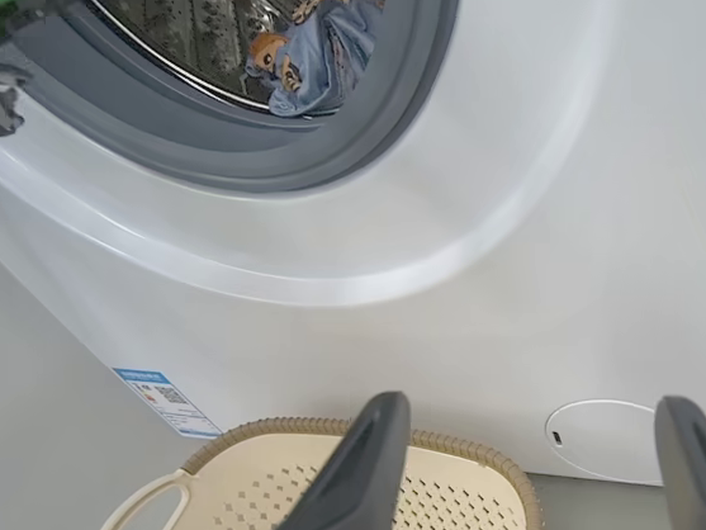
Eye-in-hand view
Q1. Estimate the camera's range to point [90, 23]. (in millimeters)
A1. About 442 millimeters.

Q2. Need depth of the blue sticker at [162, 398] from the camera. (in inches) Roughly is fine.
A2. 25 inches, roughly.

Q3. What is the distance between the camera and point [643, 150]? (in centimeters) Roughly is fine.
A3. Roughly 25 centimeters from the viewpoint.

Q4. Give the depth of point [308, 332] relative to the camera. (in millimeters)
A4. Looks like 449 millimeters.

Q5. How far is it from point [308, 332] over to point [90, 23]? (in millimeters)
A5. Best guess: 234 millimeters.

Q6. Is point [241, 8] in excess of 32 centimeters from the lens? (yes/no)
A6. Yes

